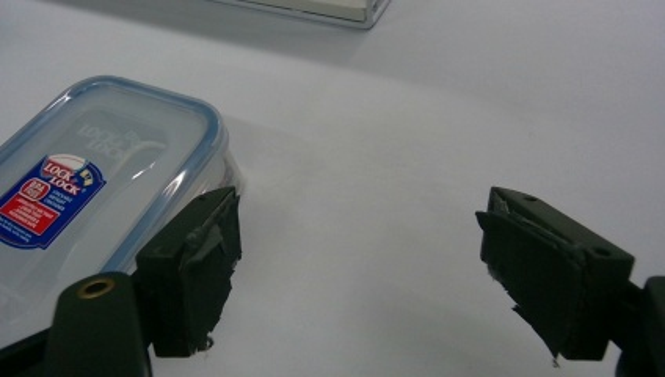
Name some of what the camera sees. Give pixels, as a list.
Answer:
- container [87,195]

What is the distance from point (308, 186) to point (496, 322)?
0.356 feet

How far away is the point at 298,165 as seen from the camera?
0.193 meters

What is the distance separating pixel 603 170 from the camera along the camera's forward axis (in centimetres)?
17.1

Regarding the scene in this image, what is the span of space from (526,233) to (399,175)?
0.106 m

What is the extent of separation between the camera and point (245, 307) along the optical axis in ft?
0.509

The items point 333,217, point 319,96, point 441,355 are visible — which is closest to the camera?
point 441,355

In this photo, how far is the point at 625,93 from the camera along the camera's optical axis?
193 millimetres

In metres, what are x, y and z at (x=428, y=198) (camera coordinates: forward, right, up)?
(0.174, 0.049, -0.005)

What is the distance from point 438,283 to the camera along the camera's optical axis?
15.2 centimetres

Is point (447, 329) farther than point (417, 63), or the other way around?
point (417, 63)

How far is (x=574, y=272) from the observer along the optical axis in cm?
6.5

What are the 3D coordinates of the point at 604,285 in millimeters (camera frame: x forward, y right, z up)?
(64, 52, -18)

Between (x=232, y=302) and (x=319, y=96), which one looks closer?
(x=232, y=302)

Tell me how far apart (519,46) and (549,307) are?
0.205 m

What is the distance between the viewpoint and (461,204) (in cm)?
17.0

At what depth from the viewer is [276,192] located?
18.5 cm

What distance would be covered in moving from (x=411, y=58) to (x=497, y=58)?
5.4 centimetres
